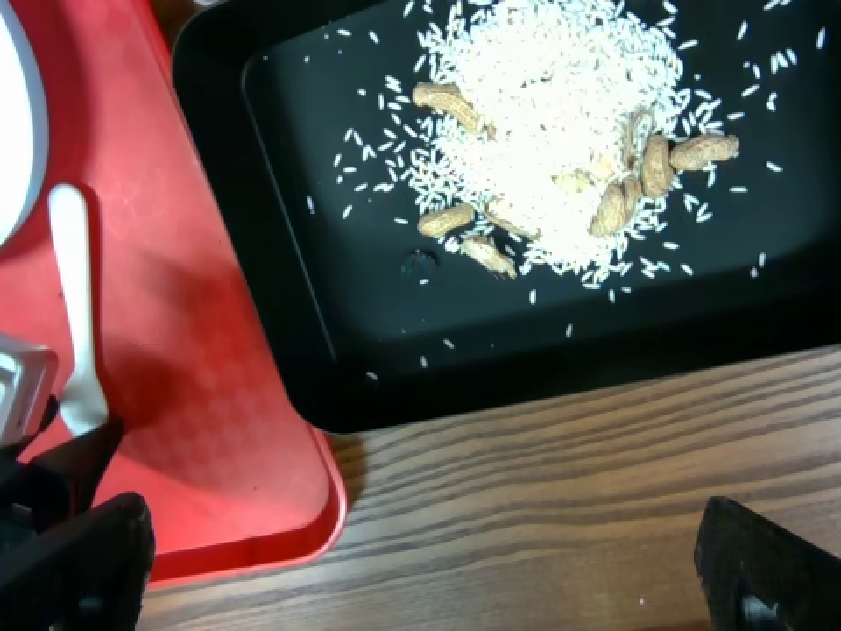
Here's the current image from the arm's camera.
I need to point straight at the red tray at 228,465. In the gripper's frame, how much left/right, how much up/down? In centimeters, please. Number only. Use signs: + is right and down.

(-11, 14)

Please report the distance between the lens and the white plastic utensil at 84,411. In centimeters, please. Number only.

33

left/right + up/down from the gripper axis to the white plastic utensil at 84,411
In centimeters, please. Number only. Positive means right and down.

(-20, 12)

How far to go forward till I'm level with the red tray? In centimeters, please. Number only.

19

